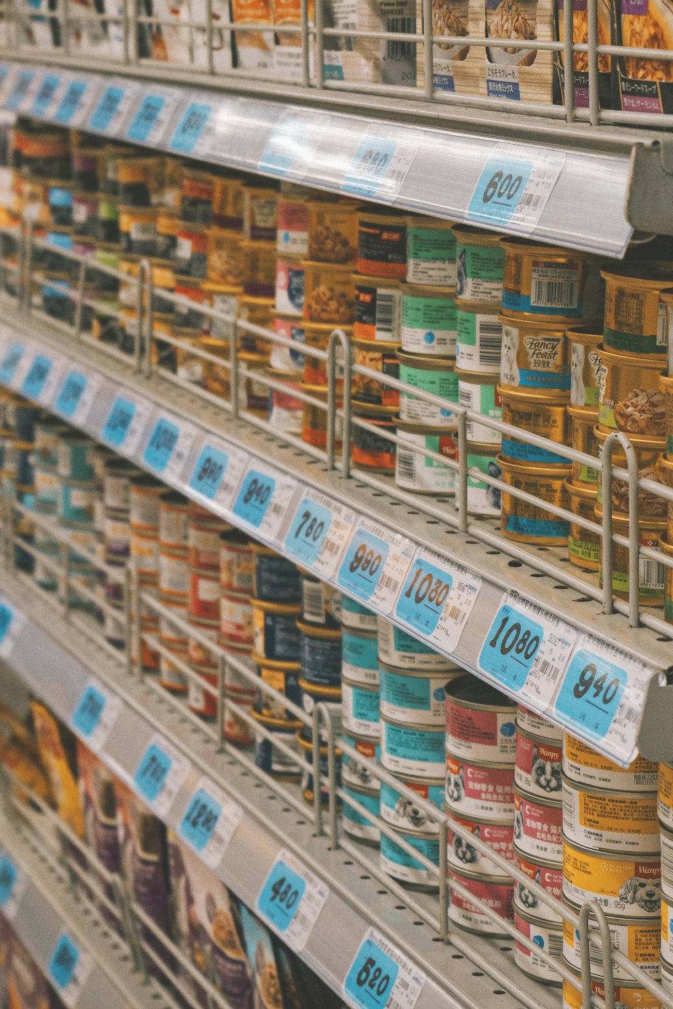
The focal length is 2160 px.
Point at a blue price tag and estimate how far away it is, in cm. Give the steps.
Location: (590, 692)
Edge pixels: (585, 732), (595, 655)
Apparent size = sqrt((595 - 585)**2 + (732 - 655)**2) = 78 px
Real size ~ 4.6 cm
Depth = focal length * real size / apparent size = 2160 * 4.6 / 78 = 127.4 cm
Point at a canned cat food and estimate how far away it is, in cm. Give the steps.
Location: (612, 882)
Edge pixels: (563, 868), (660, 895)
Apparent size = sqrt((660 - 563)**2 + (895 - 868)**2) = 101 px
Real size ~ 6.4 cm
Depth = focal length * real size / apparent size = 2160 * 6.4 / 101 = 136.9 cm
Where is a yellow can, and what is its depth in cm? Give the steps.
Location: (534, 514)
Edge pixels: (525, 463), (542, 545)
Apparent size = sqrt((542 - 525)**2 + (545 - 463)**2) = 84 px
Real size ~ 5.8 cm
Depth = focal length * real size / apparent size = 2160 * 5.8 / 84 = 149.1 cm
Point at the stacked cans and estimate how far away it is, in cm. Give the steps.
Location: (538, 841)
Edge pixels: (538, 716), (540, 980)
Apparent size = sqrt((540 - 538)**2 + (980 - 716)**2) = 264 px
Real size ~ 18.1 cm
Depth = focal length * real size / apparent size = 2160 * 18.1 / 264 = 148.1 cm
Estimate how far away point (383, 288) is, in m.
1.686
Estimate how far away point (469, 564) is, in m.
1.469
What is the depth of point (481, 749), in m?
1.549
